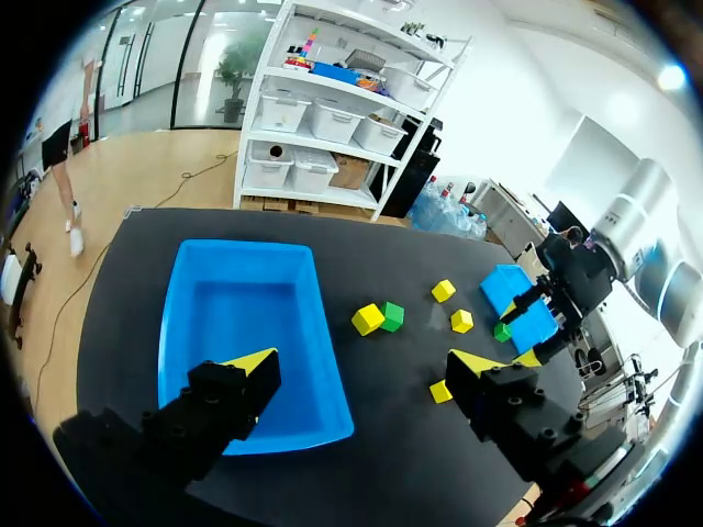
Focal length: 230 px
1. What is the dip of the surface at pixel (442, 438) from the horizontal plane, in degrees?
0 deg
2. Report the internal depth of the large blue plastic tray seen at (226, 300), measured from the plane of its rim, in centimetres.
6.6 cm
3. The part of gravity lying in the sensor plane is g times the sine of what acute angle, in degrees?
48 deg
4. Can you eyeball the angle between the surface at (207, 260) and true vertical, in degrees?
2 deg
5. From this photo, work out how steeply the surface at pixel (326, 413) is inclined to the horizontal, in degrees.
85 deg
